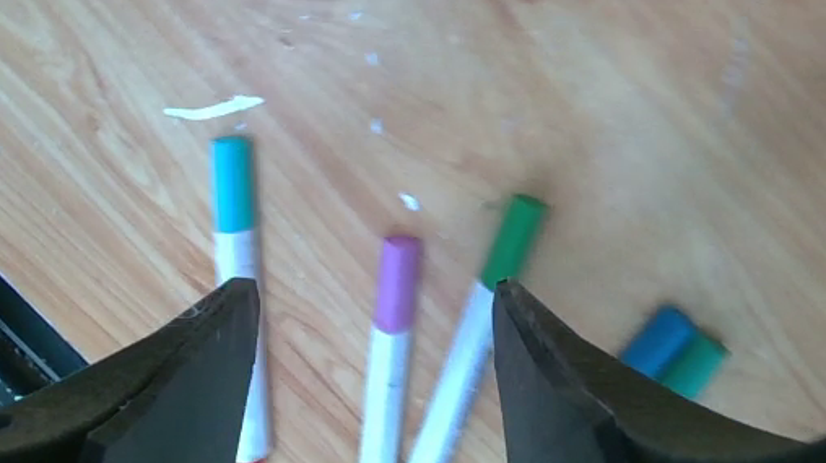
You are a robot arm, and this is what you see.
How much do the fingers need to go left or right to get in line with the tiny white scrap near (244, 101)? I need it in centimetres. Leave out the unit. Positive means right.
-5
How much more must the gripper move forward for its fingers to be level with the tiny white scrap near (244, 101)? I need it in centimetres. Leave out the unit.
9
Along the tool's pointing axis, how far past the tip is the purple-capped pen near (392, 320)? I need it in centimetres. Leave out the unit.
4
